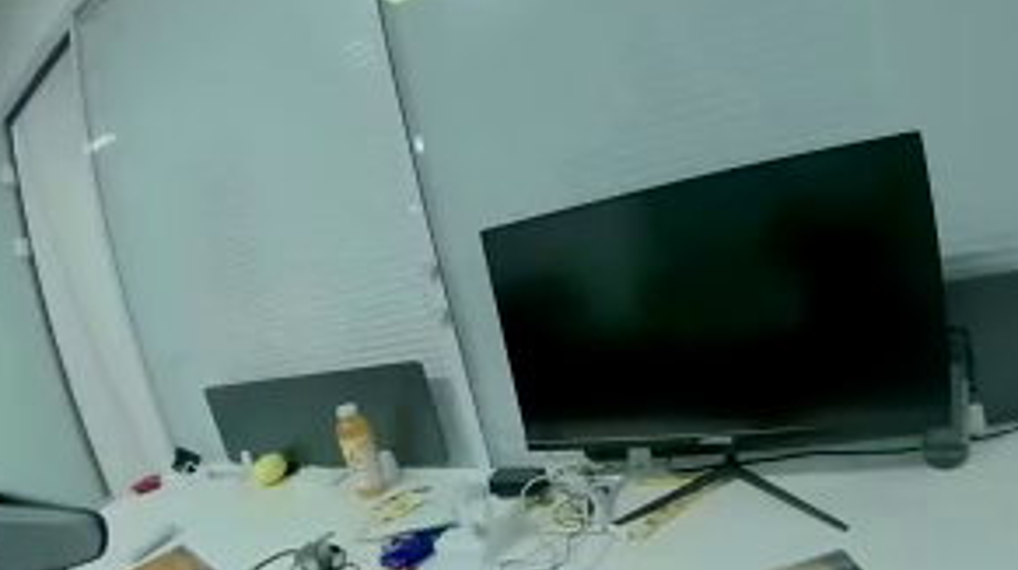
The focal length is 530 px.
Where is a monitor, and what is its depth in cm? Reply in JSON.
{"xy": [764, 302], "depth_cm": 63.7}
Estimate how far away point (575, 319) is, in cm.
75.9
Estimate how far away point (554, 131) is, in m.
0.86
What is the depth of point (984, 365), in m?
0.64
